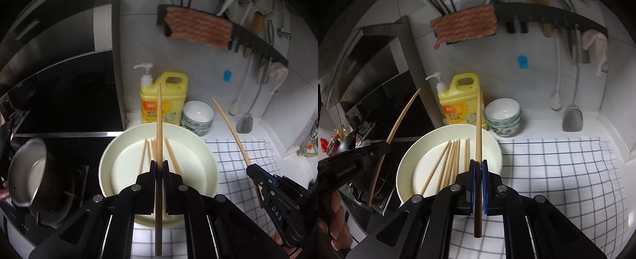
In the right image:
Q: Depth check: is the checked cloth at (x=556, y=169) in front of the spatula at (x=573, y=119) from the camera's point of view?
A: Yes
Q: Is the spot at pixel (x=500, y=219) more remote from the camera than the plate at (x=405, y=165)?
A: No
Q: Depth estimate for the spot at pixel (x=495, y=218), please. Measure in mm. Tell me briefly.
A: Around 230 mm.
Q: how far apart the spatula at (x=573, y=119) and the checked cloth at (x=556, y=169)
Measure in mm. Tell me briefly.
A: Close to 193 mm.
Q: What's the depth to the spot at pixel (x=432, y=39)? Measure in mm. Tell me briefly.
A: Around 304 mm.
